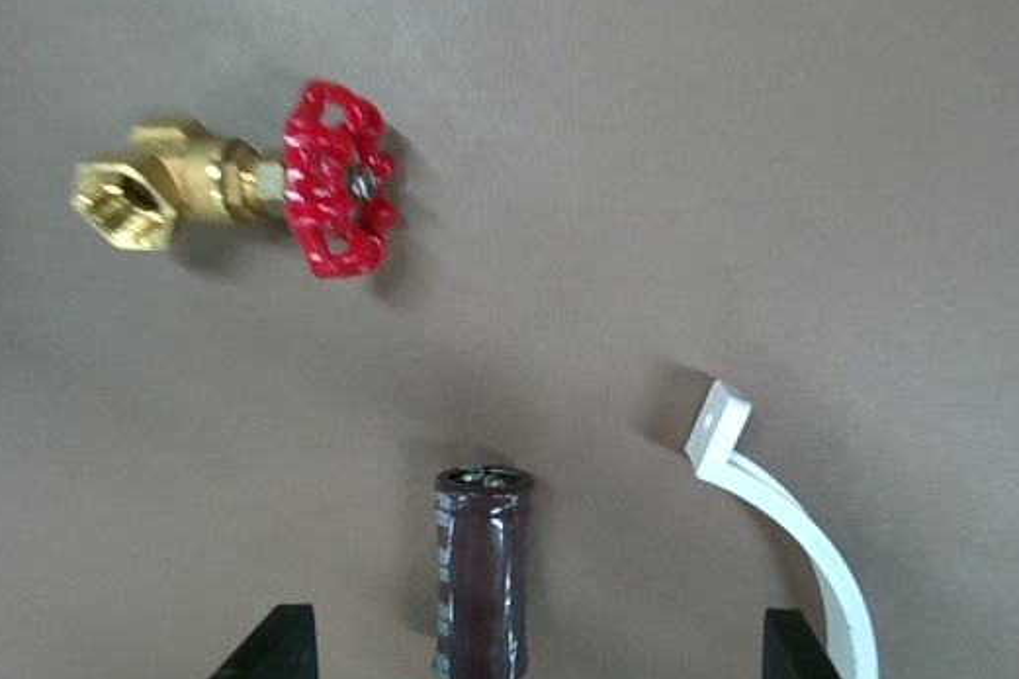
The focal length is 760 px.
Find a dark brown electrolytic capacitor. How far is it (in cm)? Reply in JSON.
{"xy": [480, 574], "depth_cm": 21.9}
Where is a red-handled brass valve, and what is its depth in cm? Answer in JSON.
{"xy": [251, 186], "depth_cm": 19.6}
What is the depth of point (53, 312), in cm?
22.7
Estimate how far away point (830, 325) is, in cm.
23.8
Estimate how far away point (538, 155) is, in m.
0.226
